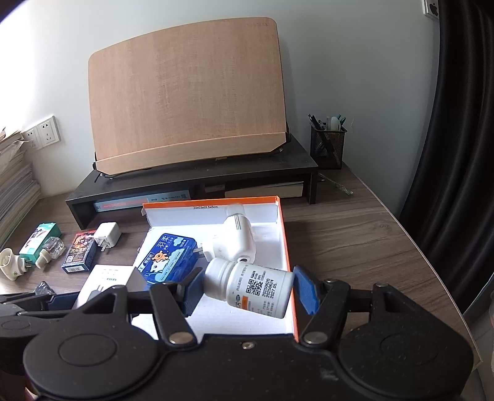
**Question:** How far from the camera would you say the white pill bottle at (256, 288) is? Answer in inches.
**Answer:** roughly 4.8in

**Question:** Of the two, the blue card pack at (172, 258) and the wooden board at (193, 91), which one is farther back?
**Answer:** the wooden board

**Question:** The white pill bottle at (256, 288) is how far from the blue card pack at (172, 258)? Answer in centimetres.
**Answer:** roughly 19.1cm

